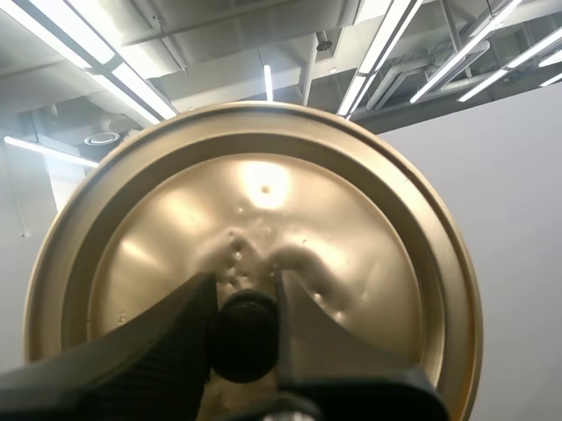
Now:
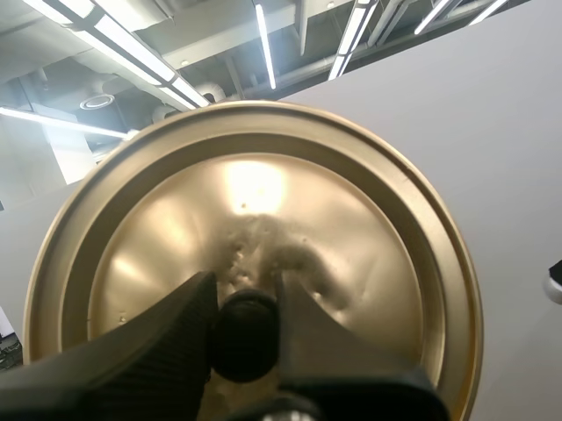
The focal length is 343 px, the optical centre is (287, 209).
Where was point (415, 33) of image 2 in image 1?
[411, 102]
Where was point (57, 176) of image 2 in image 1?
[50, 207]
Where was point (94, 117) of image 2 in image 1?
[96, 152]
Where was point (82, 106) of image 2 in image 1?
[86, 141]
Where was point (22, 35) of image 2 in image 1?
[42, 74]
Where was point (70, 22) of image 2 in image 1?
[90, 66]
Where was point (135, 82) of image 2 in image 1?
[141, 122]
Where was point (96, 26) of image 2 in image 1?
[112, 72]
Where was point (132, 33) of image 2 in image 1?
[145, 80]
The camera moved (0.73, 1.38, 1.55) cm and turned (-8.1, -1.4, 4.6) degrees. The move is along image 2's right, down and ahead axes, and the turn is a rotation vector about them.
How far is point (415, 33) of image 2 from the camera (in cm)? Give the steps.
Same point in image 1: (411, 102)
Lens distortion: small
Without the rotation = (411, 102) rotated by (8.1, 1.4, -4.6) degrees = (417, 34)
Disparity in x = 417 - 415 = 2 px, too small to triangulate
Estimated depth: about 476.6 cm
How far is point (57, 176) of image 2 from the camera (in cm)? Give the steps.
Same point in image 1: (50, 207)
Lens distortion: small
Without the rotation = (50, 207) rotated by (8.1, 1.4, -4.6) degrees = (59, 177)
Disparity in x = 59 - 57 = 2 px, too small to triangulate
Estimated depth: about 323.4 cm
